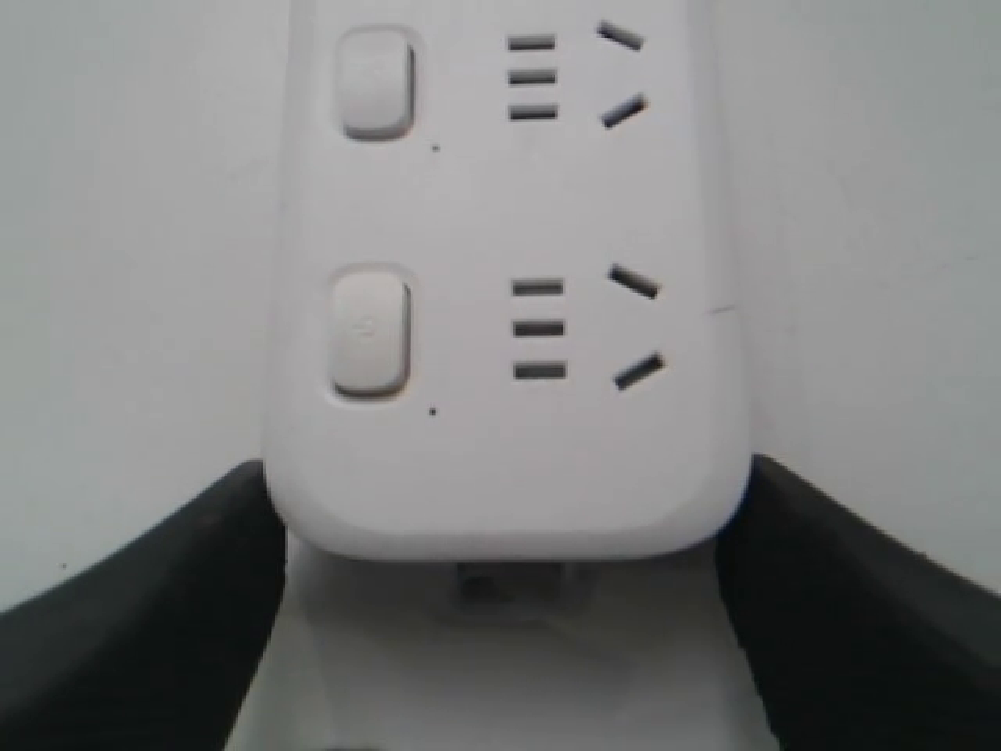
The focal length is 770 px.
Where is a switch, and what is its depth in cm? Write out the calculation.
Location: (377, 55)
Opposite edges: (337, 85), (413, 85)
Apparent span = 413 - 337 = 76 px
True span ≈ 1.1 cm
Distance = focal length · true span / apparent span = 770 · 1.1 / 76 = 11.1 cm
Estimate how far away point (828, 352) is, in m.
0.14
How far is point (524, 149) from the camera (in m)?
0.11
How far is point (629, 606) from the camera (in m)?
0.13
